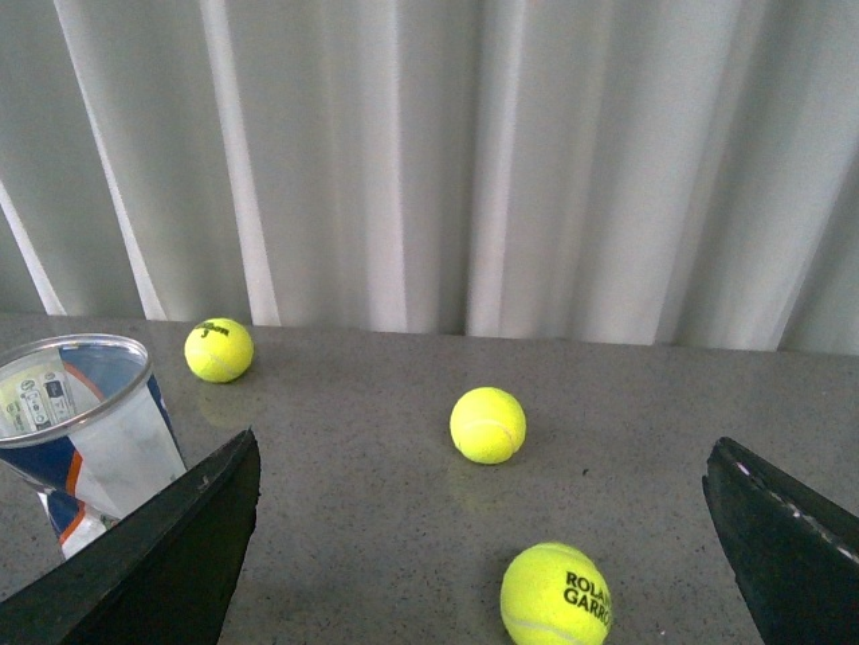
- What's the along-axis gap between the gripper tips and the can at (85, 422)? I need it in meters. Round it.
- 0.10m.
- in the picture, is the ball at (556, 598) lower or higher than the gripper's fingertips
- The ball at (556, 598) is lower in the picture.
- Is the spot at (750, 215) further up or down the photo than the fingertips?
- In the photo, the spot at (750, 215) appears further up.
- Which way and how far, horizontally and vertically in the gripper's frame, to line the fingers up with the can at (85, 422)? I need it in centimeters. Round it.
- Move the gripper 16cm to the left and 8cm down.
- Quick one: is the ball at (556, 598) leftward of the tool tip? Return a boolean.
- False
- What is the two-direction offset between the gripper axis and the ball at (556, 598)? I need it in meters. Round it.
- You'd move 0.06m to the right and 0.22m down.
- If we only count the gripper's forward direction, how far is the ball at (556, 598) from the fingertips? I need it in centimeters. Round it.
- 11cm ahead.
